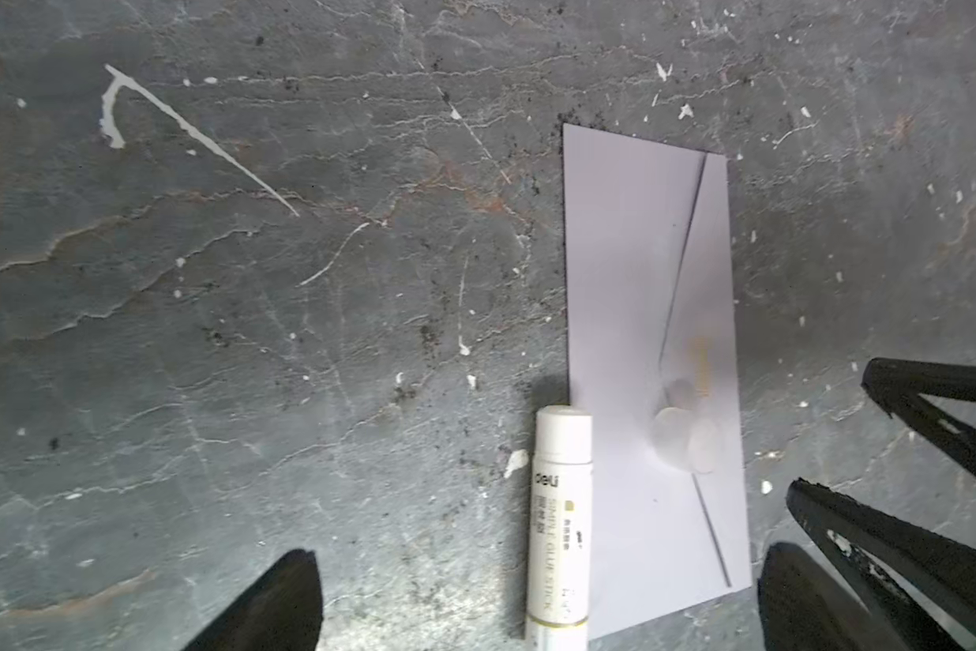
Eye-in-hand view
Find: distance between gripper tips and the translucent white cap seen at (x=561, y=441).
Approx. 12.2 centimeters
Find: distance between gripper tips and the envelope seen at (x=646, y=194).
Approx. 20.9 centimeters
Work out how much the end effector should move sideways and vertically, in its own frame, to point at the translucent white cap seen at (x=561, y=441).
1.0 centimeters right, 6.4 centimeters down
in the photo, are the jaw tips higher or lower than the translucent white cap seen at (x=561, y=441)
Lower
